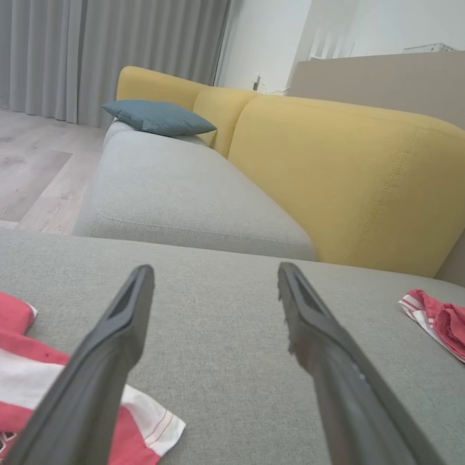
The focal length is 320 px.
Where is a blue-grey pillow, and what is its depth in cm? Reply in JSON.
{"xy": [160, 118], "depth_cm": 164.4}
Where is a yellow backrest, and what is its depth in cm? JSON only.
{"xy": [372, 172], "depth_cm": 70.2}
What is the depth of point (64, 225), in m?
1.261
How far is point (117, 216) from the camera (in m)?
0.638
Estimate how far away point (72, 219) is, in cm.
131.9
